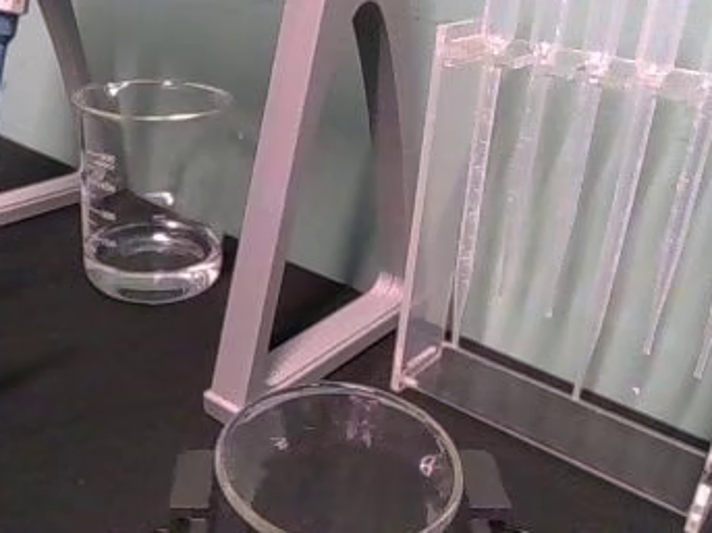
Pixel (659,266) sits 40.5 cm from the camera.
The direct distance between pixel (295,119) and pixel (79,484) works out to 18.3 cm.
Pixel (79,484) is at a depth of 34.9 cm.
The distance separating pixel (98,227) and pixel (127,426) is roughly 13.8 cm.
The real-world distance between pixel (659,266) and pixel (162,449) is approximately 25.1 cm.
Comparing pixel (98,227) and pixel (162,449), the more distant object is pixel (98,227).
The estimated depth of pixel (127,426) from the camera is 38.6 cm.
